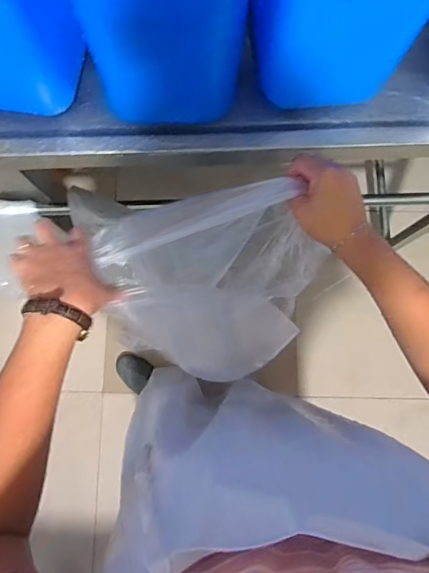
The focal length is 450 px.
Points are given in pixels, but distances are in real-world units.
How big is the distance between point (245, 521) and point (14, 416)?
22.5 cm

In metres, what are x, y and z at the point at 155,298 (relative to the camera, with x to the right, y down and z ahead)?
(-0.074, 0.014, 0.562)

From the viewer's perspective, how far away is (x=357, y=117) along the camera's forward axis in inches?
24.07

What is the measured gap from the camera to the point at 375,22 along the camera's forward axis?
0.443m

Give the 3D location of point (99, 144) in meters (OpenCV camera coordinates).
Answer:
(-0.158, -0.195, 0.603)

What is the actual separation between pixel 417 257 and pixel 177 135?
0.959m

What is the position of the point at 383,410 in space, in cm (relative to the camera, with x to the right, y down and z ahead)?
(50.4, 36.7, 137.2)

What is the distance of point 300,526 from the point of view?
247mm

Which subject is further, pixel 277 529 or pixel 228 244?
pixel 228 244

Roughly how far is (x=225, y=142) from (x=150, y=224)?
0.653 feet

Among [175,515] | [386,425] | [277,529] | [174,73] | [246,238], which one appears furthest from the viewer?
[386,425]

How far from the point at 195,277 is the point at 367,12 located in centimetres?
33.9

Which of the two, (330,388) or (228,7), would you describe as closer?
(228,7)

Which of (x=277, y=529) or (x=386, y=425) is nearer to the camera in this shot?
(x=277, y=529)

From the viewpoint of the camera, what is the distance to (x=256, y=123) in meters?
0.630

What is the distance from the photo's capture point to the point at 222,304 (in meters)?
0.583

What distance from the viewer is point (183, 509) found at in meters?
0.294

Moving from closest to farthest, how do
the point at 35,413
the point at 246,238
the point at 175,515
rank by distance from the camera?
the point at 175,515 → the point at 35,413 → the point at 246,238

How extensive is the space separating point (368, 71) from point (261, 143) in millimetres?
174

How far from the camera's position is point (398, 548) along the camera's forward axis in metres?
0.251

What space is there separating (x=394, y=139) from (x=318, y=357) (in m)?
0.934

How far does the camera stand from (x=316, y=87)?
21.78 inches

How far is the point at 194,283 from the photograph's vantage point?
1.888ft
